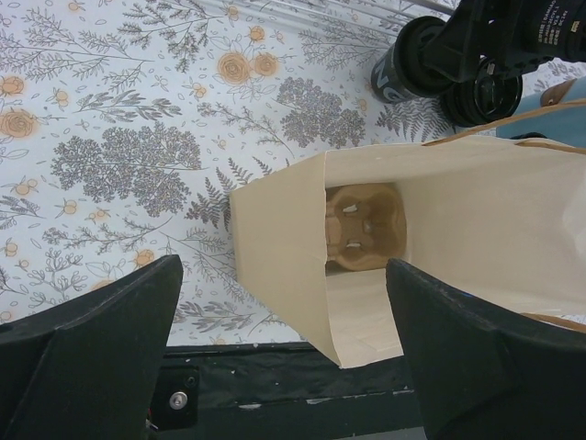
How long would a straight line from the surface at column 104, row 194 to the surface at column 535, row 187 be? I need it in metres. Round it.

Roughly 0.41 metres.

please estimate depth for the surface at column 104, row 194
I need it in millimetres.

I'd estimate 389 millimetres.

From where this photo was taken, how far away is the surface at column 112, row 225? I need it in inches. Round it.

Approximately 15 inches.

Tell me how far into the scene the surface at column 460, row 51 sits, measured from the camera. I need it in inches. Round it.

It's roughly 14 inches from the lens.

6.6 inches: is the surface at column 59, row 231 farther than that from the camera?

yes

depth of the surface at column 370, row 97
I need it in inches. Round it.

The camera is 20 inches from the surface at column 370, row 97.

